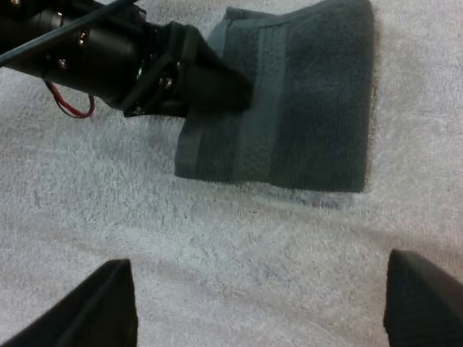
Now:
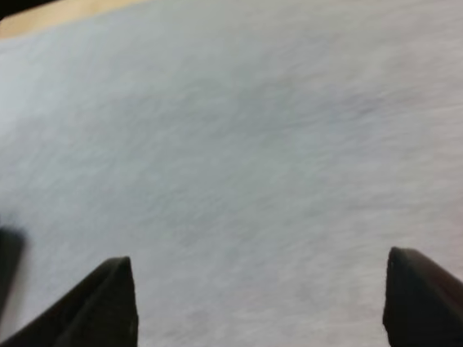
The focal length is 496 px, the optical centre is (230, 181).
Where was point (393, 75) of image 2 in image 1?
out of view
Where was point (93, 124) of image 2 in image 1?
out of view
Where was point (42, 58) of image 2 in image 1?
out of view
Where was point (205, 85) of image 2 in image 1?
out of view
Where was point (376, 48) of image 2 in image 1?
out of view
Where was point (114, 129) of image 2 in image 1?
out of view
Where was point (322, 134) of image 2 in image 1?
out of view
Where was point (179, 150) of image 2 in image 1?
out of view
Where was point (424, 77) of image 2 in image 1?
out of view
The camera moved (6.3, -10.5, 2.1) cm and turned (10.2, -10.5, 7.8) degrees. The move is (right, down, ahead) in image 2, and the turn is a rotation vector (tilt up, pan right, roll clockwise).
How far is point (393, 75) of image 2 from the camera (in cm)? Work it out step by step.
Match in image 1: out of view, so can't triangulate
Depth ≈ 40.7 cm
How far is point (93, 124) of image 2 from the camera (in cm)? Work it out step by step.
Match in image 1: out of view, so can't triangulate
Depth ≈ 58.0 cm
